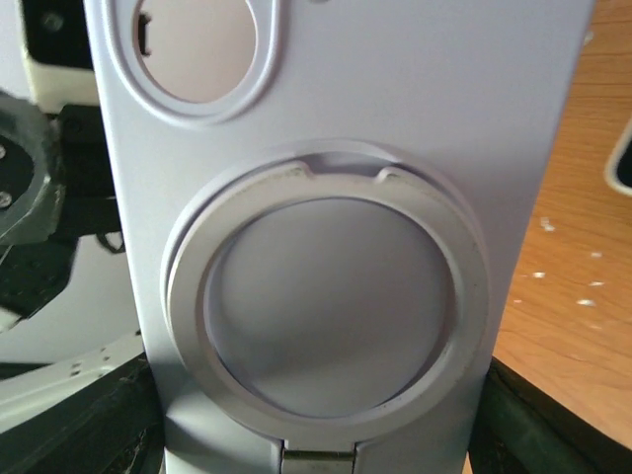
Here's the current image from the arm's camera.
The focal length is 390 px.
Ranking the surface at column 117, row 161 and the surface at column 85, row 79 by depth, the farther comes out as the surface at column 85, row 79.
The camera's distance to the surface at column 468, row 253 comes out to 68 millimetres.
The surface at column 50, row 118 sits 199 millimetres from the camera.
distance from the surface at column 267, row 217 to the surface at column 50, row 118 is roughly 194 millimetres
